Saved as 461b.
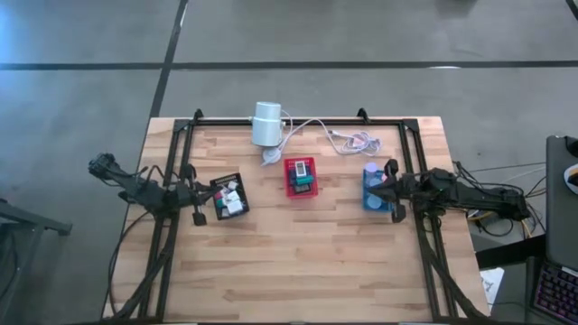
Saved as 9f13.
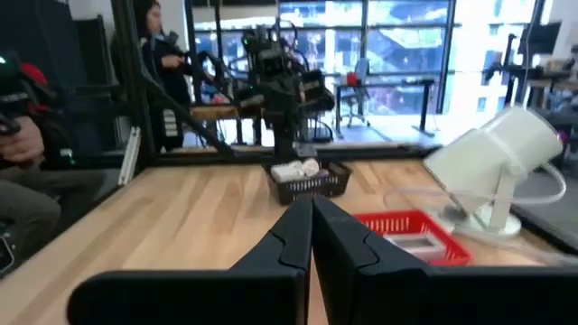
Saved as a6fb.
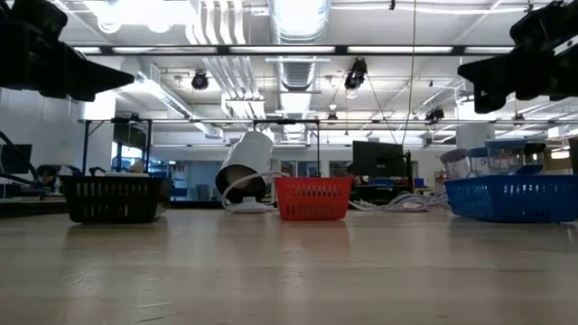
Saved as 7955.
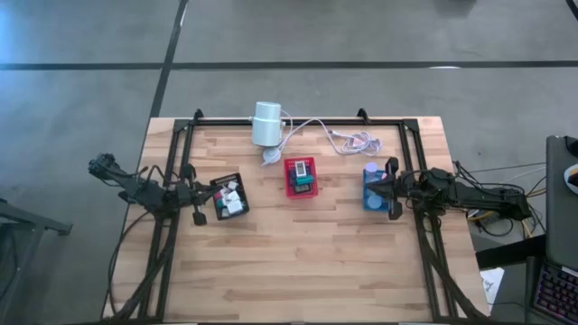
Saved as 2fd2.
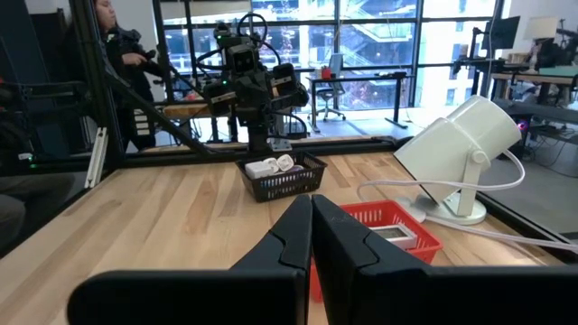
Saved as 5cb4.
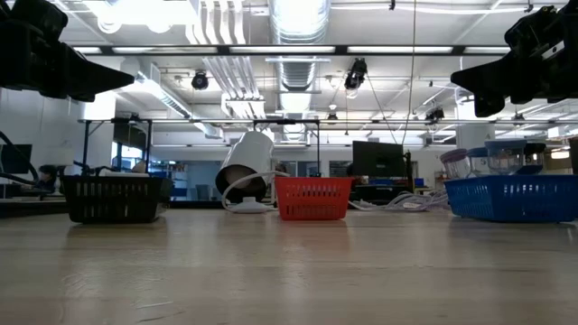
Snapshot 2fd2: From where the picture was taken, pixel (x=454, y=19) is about 3736 millimeters away.
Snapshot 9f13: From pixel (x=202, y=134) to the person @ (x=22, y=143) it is 373 millimeters.
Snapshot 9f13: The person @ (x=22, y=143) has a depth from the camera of 617 millimeters.
